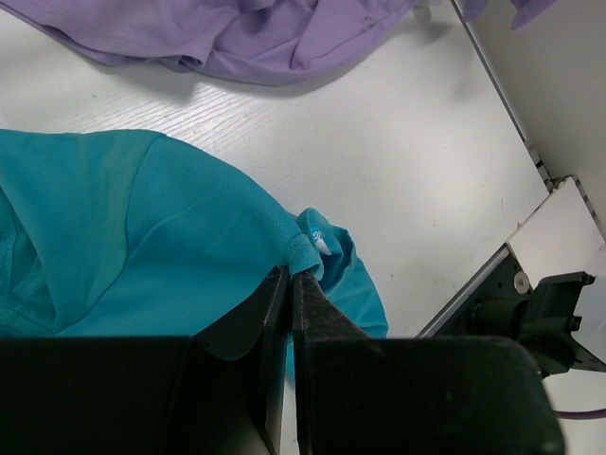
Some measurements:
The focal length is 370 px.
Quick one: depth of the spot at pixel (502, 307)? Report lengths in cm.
40.8 centimeters.
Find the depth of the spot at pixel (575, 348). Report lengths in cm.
31.7 centimeters.
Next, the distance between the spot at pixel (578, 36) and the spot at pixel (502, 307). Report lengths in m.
0.361 meters.
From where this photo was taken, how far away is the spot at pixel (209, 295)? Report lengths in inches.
10.5 inches.
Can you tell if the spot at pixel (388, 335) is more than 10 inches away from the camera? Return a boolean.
True
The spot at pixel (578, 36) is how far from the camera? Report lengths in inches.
18.4 inches.
